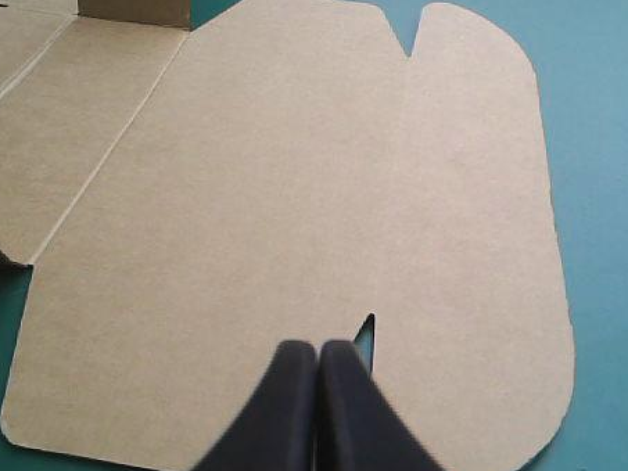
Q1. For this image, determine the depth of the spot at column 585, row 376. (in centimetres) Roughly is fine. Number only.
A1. 34

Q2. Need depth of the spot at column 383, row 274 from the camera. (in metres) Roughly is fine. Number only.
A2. 0.37

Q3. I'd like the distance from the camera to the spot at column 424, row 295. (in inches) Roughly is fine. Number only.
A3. 14

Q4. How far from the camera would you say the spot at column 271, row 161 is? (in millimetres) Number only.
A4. 438

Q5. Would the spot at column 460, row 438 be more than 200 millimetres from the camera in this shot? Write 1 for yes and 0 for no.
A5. 1

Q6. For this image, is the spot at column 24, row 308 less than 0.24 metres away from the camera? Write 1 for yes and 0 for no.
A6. 0

